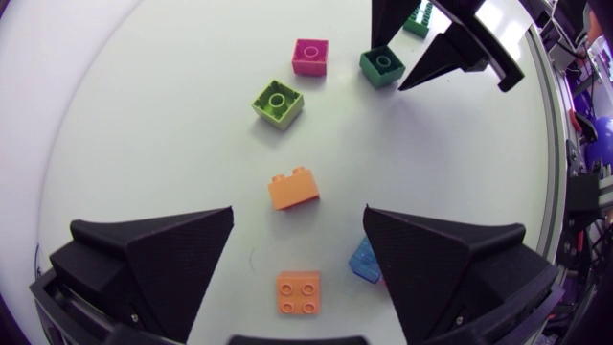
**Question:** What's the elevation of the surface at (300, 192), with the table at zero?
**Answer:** 3.1 centimetres

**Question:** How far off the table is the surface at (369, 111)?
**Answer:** 0.0 centimetres

